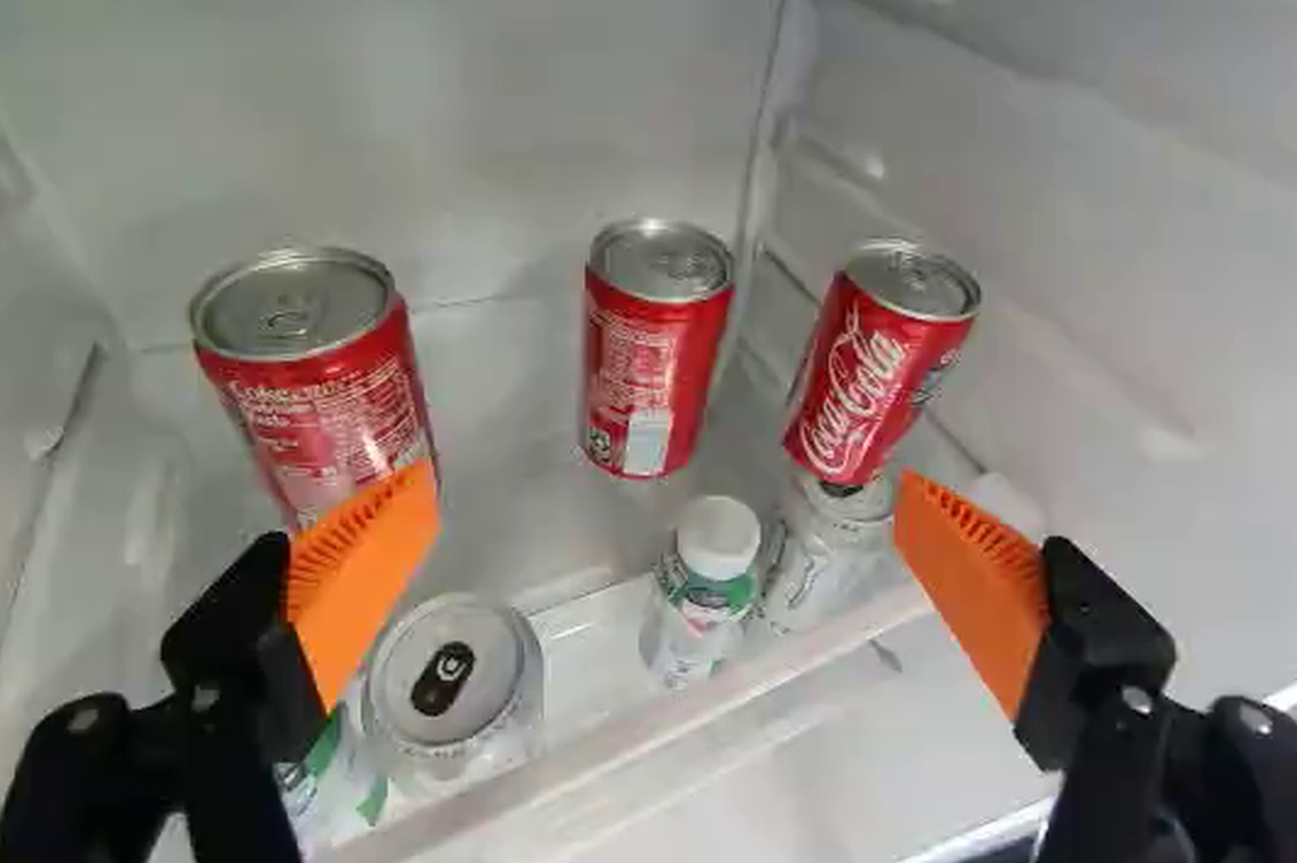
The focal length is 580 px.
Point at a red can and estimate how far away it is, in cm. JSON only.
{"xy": [900, 305], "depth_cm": 21.5}
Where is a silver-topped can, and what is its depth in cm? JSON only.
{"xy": [303, 347], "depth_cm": 16.1}
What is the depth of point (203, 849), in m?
0.081
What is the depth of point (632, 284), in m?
0.205
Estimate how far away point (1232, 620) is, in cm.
21.1
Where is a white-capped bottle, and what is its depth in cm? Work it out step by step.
Location: (705, 578)
Endpoints: (655, 583), (752, 604)
Apparent size = sqrt((752 - 655)^2 + (604 - 583)^2) = 99 px
Real size: about 5.1 cm
Depth = focal length * real size / apparent size = 580 * 5.1 / 99 = 29.9 cm
